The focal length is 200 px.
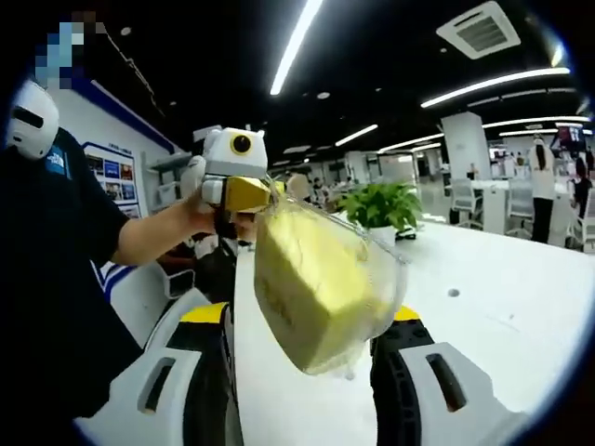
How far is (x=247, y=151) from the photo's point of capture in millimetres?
223

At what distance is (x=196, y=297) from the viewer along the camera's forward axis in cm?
44.6

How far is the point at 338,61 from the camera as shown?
2129 mm

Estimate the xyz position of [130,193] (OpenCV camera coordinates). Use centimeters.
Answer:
(-193.9, -30.1, 163.2)

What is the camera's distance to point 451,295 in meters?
0.399

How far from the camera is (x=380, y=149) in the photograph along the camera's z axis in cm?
478.1

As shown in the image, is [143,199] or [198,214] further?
[143,199]

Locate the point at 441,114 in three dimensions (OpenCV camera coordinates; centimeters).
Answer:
(374.0, -277.6, 362.3)

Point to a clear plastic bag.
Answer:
[376,269]

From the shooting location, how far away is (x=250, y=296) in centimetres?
66.9

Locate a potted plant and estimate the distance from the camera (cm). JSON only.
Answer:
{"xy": [383, 206], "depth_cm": 73.3}

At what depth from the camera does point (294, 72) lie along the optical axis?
91.79 inches

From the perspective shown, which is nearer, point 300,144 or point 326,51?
point 326,51

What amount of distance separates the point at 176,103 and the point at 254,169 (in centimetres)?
338.0

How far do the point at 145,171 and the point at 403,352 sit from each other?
9.841 feet

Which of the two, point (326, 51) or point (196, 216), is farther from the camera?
point (326, 51)

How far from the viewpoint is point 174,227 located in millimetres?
258

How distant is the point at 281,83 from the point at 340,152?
3.179 m

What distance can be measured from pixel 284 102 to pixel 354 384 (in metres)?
3.879
